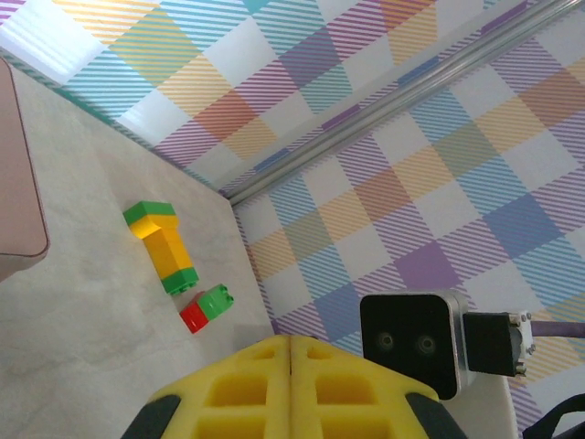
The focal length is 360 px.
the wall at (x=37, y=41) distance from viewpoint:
0.420 meters
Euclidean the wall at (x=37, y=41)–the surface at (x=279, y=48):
0.323 meters
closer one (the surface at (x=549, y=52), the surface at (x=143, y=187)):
the surface at (x=143, y=187)
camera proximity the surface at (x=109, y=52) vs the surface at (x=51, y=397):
the surface at (x=51, y=397)
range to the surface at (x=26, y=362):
0.262 meters
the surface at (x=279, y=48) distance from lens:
0.562 meters
